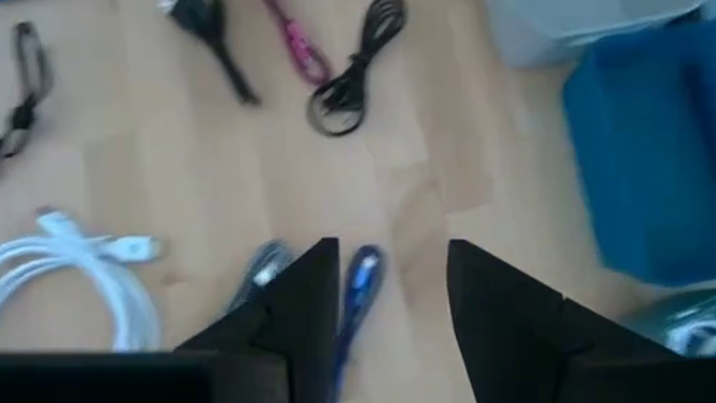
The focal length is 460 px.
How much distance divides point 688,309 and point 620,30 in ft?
0.674

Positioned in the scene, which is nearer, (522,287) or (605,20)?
(522,287)

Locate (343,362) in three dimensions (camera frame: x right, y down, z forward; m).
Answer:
(-0.011, 0.123, 0.361)

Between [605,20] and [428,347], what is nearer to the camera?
[428,347]

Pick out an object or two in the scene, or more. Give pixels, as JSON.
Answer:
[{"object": "small purple-blue cable", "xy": [355, 299]}]

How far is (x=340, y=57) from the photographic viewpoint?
396 mm

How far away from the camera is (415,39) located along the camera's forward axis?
400 mm

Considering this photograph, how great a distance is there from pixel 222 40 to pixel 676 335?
0.402 meters

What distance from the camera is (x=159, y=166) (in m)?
0.379

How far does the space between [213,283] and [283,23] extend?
8.88 inches

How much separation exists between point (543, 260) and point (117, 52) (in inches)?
15.71

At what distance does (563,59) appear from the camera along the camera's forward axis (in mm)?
383

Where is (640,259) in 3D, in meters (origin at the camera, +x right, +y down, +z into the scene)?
(0.196, 0.040, 0.324)

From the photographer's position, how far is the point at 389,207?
0.383 m

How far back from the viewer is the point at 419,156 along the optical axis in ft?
1.275

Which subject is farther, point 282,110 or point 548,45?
point 282,110

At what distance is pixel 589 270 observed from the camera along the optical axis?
383 millimetres

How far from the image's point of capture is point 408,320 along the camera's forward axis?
373 millimetres
